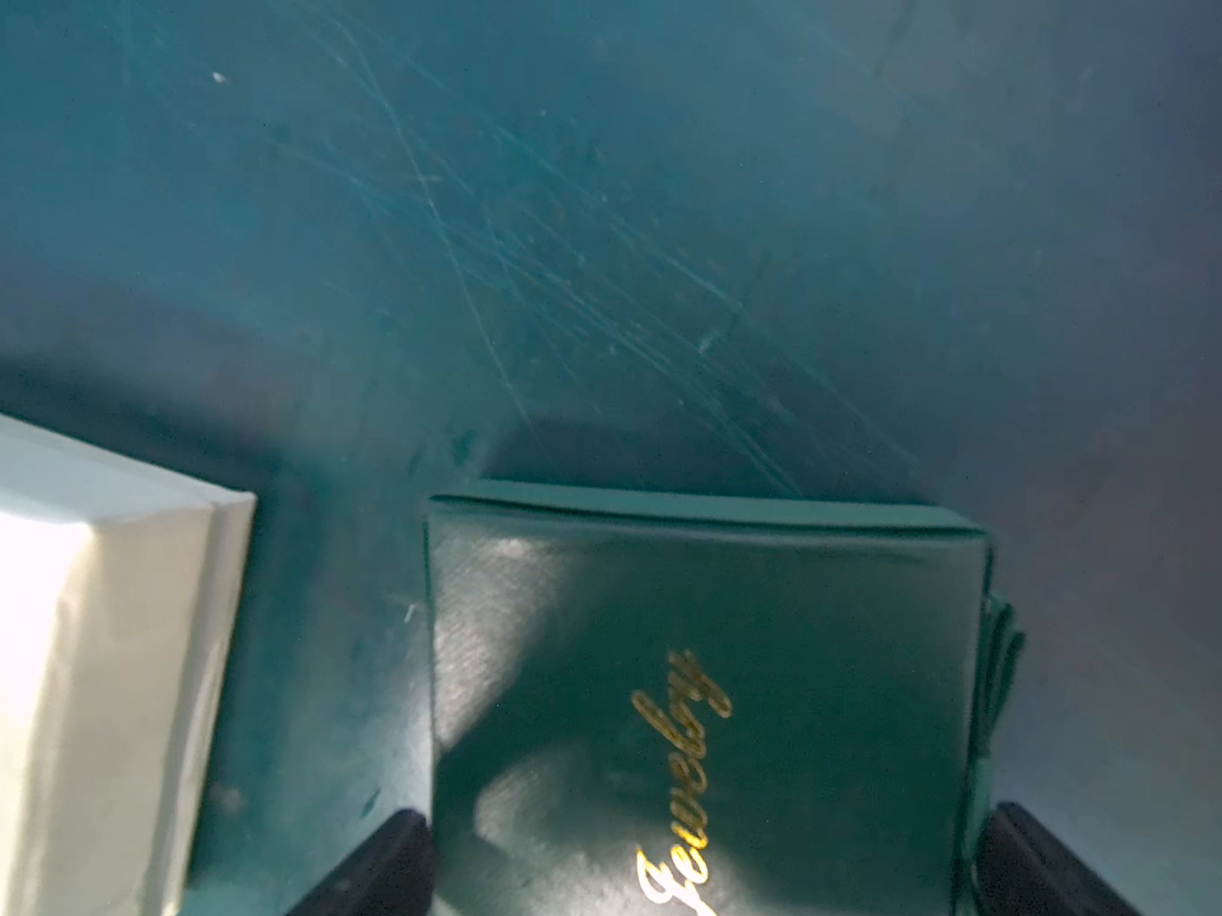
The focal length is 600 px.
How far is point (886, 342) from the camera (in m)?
0.103
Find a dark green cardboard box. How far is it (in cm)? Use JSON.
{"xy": [707, 668], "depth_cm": 8.0}
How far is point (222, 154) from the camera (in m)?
0.107
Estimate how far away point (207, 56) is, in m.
0.105
